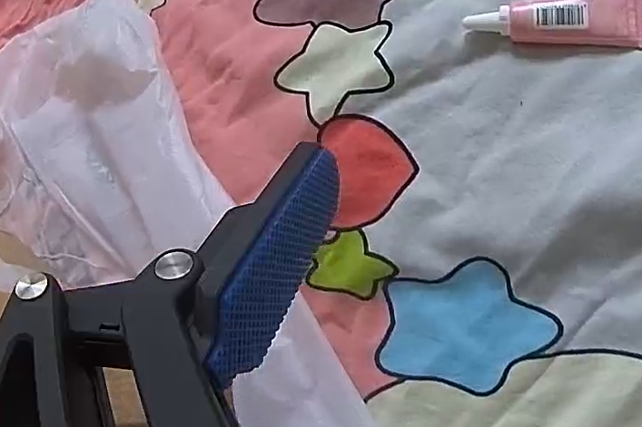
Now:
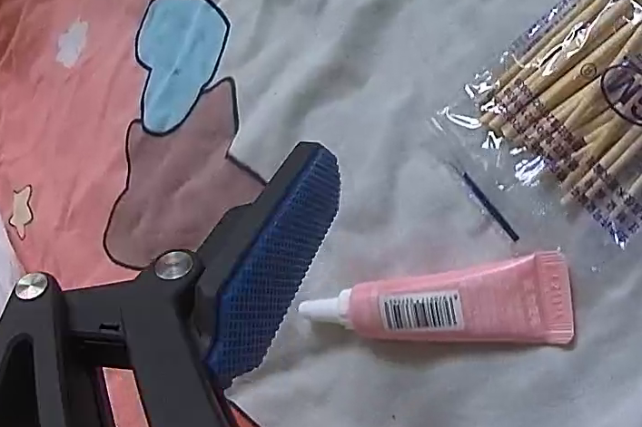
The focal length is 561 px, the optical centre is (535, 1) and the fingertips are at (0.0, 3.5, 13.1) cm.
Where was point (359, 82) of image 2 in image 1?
out of view
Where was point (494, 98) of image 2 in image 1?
out of view
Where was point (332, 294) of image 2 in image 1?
[493, 10]
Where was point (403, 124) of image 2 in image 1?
out of view
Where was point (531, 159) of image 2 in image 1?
out of view
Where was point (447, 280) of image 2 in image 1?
out of view
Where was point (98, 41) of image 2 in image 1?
out of view
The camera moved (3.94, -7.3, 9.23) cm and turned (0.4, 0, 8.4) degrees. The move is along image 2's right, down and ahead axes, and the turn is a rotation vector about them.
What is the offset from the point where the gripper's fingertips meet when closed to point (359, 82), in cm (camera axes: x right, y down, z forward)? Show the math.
In image 1: out of view, so can't triangulate
Depth ≈ 16.7 cm
Right of the camera ≈ -5.5 cm
Down from the camera ≈ 2.5 cm
From the fingertips = (right, down, depth) - fingertips = (-5.5, 2.5, 16.7) - (0.0, 3.5, 13.1) = (-5.5, -1.0, 3.6) cm
Would closing now pinch that exact spot? no
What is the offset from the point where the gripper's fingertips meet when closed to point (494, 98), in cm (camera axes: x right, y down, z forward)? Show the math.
In image 1: out of view, so can't triangulate
Depth ≈ 15.3 cm
Right of the camera = (x - centre x) · depth / focal length = (494 - 535) · 15.3 / 561 = -1.1 cm
Down from the camera = (y - centre y) · depth / focal length = (98 - 1) · 15.3 / 561 = 2.6 cm
From the fingertips = (right, down, depth) - fingertips = (-1.1, 2.6, 15.3) - (0.0, 3.5, 13.1) = (-1.1, -0.9, 2.2) cm
Would closing now pinch that exact spot? no
